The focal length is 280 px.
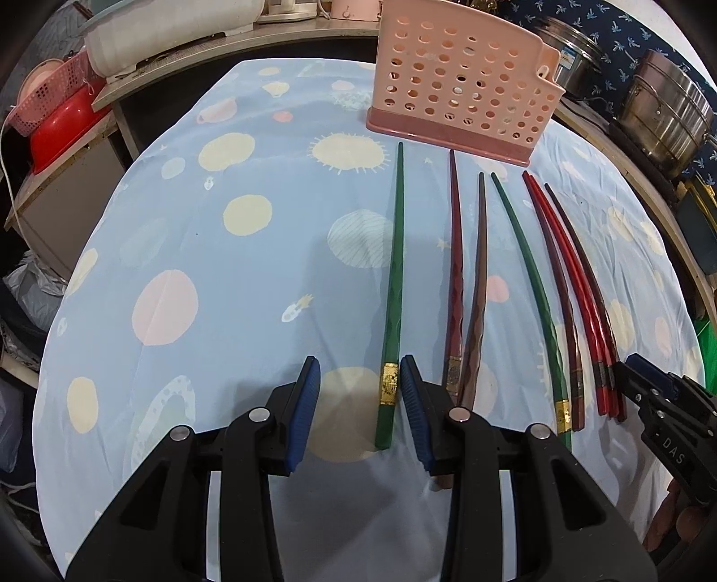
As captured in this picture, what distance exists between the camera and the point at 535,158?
258 mm

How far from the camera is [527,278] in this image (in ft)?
0.551

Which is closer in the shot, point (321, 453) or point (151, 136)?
point (321, 453)

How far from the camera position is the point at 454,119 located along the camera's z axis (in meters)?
0.214

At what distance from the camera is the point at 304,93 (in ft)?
0.877

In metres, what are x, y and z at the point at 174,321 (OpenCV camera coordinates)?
(-0.103, 0.017, 0.128)

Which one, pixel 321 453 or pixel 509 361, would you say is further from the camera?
pixel 509 361

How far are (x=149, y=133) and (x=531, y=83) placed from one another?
0.652m

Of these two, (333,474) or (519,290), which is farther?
(519,290)

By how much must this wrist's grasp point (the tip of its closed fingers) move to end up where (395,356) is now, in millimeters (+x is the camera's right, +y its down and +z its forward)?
(18, -3, 3)

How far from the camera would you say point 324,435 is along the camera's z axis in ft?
0.364

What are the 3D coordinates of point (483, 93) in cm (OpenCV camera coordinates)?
(11.2, -17.8, 18.3)

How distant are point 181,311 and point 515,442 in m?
0.166

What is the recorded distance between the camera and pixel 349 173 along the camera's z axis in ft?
0.654

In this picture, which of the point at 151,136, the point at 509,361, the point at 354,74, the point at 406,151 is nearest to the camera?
the point at 509,361

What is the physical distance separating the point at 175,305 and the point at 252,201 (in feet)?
0.291

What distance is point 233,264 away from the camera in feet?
0.494

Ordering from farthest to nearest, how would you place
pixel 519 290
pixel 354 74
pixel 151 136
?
pixel 151 136
pixel 354 74
pixel 519 290

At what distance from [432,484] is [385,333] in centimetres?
8.1

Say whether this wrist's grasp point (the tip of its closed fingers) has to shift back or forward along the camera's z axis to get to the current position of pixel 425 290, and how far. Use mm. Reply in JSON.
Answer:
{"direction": "forward", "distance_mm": 25}

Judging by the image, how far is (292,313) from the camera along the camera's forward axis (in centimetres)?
14.1

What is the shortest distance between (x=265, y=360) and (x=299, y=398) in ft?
0.148

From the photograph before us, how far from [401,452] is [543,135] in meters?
0.429

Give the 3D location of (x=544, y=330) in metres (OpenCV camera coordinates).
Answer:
(0.119, 0.025, 0.148)

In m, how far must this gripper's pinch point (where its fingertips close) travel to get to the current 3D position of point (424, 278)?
0.064

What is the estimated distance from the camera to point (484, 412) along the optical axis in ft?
0.401

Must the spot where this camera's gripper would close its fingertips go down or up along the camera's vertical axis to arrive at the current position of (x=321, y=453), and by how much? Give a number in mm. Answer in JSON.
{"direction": "down", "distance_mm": 37}
